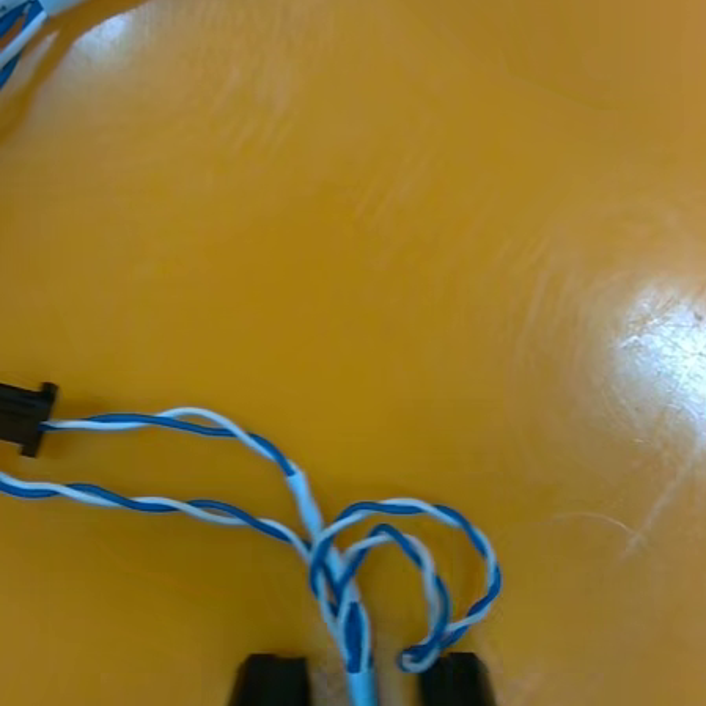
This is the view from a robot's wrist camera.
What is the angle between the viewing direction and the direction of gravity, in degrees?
8 degrees

